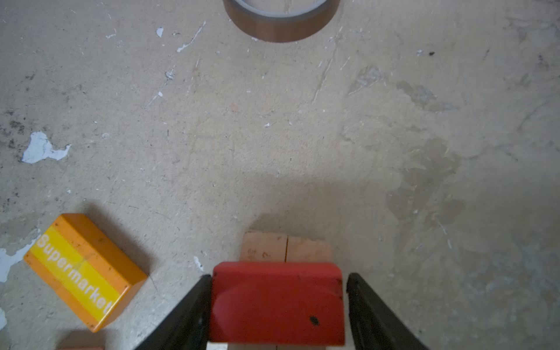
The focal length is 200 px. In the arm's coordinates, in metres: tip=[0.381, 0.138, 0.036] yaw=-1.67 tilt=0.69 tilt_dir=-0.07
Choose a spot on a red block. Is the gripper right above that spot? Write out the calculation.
Red block: pixel (277, 303)
Spot straight below the gripper: (277, 286)
Offset right in the picture ~ -0.001 m
Offset up in the picture ~ -0.003 m
Picture right, in the arm's axes = (cos(yaw), sin(yaw)) = (cos(-1.67), sin(-1.67)) = (-0.099, -0.995)
Picture up, in the arm's axes = (-sin(yaw), cos(yaw)) = (0.995, -0.099)
Move = offset right * picture right + offset up * picture up = -0.001 * (-0.099, -0.995) + (-0.003) * (0.995, -0.099) = (-0.003, 0.001) m
Target = tip + move = (0.381, 0.138) + (-0.003, 0.001) = (0.378, 0.139) m
Distance to move = sqrt((-0.003)**2 + 0.001**2) = 0.003 m
Lined up (within 0.02 m)? 0.003 < 0.02, so yes
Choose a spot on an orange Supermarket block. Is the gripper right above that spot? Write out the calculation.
Orange Supermarket block: pixel (94, 277)
Spot straight below the gripper: (277, 286)
Offset right in the picture ~ -0.099 m
Offset up in the picture ~ 0.001 m
Picture right, in the arm's axes = (cos(yaw), sin(yaw)) = (cos(-1.67), sin(-1.67)) = (-0.099, -0.995)
Picture up, in the arm's axes = (-sin(yaw), cos(yaw)) = (0.995, -0.099)
Move = offset right * picture right + offset up * picture up = -0.099 * (-0.099, -0.995) + 0.001 * (0.995, -0.099) = (0.011, 0.098) m
Target = tip + move = (0.381, 0.138) + (0.011, 0.098) = (0.392, 0.236) m
Distance to move = sqrt(0.011**2 + 0.098**2) = 0.099 m
Lined up (within 0.02 m)? 0.099 >= 0.02, so no
